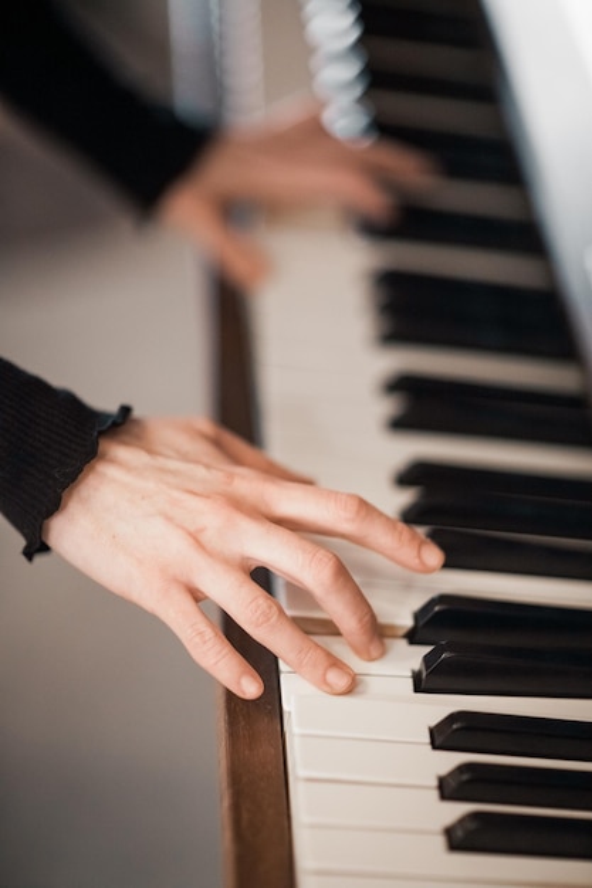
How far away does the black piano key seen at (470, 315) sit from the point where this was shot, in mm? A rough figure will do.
The black piano key seen at (470, 315) sits about 628 mm away.
